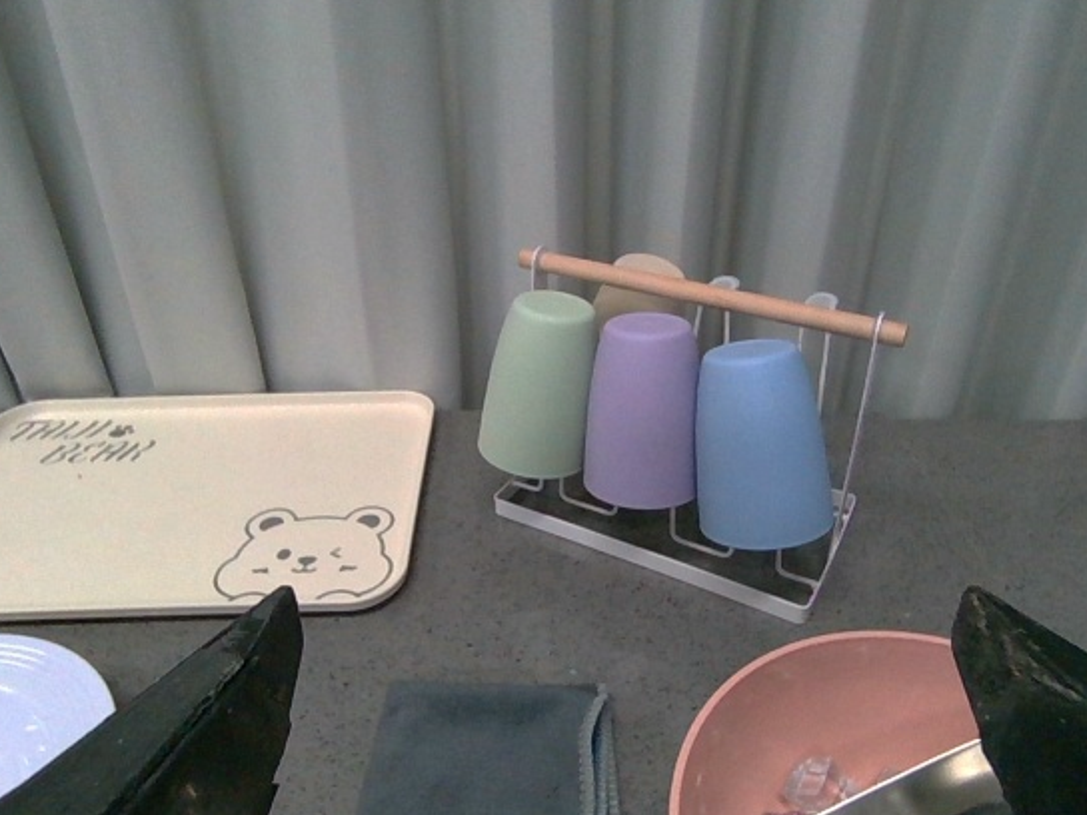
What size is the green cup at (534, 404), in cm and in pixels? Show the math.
True span ≈ 12.0 cm
Edges: (527, 475), (547, 290)
Span in the image = sqrt((547 - 527)^2 + (475 - 290)^2) = 186 px
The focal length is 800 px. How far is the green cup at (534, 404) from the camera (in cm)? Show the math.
Depth = focal length * true span / span in the image = 800 * 12.0 / 186 = 51.6 cm
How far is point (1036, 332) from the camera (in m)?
0.696
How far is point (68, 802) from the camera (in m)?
0.065
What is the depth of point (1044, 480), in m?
0.617
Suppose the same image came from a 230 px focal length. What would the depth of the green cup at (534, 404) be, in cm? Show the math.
Depth = focal length * true span / span in the image = 230 * 12.0 / 186 = 14.8 cm
